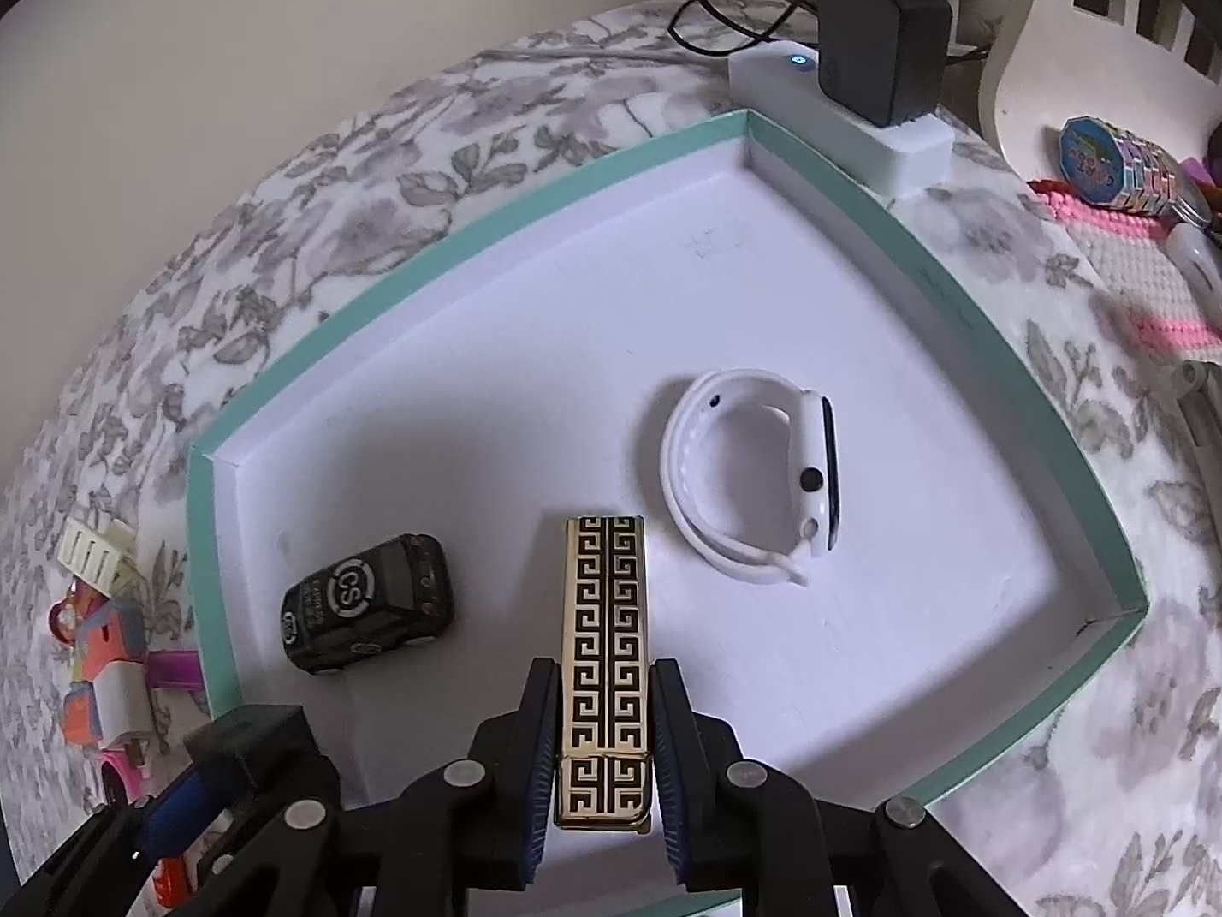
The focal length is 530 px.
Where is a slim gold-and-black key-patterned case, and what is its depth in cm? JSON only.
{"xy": [604, 664], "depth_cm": 11.9}
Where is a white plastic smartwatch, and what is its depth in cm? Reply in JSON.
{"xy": [813, 475], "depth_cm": 11.4}
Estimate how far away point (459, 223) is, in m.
0.218
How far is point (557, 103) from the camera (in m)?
0.231
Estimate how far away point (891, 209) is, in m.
0.166
